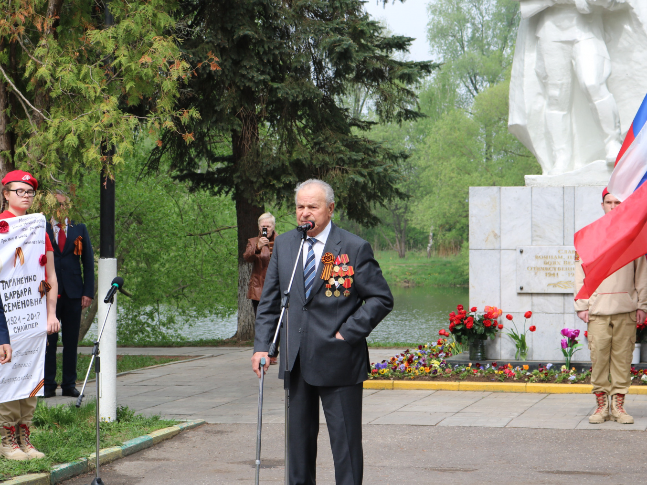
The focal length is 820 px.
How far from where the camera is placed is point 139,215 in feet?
62.9

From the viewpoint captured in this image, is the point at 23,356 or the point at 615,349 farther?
the point at 615,349

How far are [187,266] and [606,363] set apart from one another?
13.3m

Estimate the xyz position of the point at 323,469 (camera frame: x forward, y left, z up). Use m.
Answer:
(6.10, 0.00, -1.68)

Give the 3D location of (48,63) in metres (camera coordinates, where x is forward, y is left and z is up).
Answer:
(7.44, 2.47, 1.61)

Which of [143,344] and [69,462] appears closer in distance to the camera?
[69,462]

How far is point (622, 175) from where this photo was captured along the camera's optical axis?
578cm

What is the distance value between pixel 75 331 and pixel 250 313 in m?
7.31

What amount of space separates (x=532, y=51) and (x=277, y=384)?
5.54 meters

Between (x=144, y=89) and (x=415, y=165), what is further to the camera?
(x=415, y=165)

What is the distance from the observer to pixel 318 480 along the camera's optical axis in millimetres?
5779

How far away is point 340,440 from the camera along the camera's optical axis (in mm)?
4536

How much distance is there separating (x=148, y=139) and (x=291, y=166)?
757 cm

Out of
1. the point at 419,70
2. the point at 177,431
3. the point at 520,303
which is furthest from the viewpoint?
the point at 419,70

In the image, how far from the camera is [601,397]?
24.8 ft

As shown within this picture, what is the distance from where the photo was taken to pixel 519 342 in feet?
33.8

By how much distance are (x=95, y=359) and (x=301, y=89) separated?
974cm

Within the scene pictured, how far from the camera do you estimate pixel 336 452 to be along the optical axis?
14.9 ft

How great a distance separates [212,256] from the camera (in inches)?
782

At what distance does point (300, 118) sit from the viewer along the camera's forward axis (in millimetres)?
15533

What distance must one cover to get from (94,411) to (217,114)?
323 inches

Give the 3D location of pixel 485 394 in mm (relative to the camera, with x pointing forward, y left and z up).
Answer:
(9219, -1823, -1707)

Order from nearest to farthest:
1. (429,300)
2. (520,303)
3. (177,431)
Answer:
(177,431) < (520,303) < (429,300)
